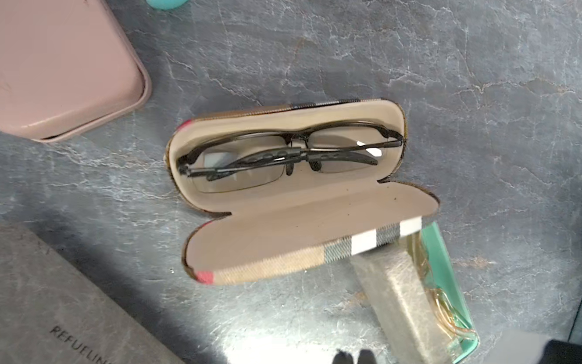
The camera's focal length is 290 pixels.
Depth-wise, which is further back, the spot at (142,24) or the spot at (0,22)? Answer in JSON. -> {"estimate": "spot at (142,24)"}
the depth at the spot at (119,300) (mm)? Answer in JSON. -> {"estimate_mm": 202}
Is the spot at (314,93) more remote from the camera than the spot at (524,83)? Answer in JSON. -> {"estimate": false}
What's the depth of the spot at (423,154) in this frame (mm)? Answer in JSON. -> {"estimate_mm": 250}
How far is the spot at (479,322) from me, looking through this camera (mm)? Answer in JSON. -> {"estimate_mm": 272}
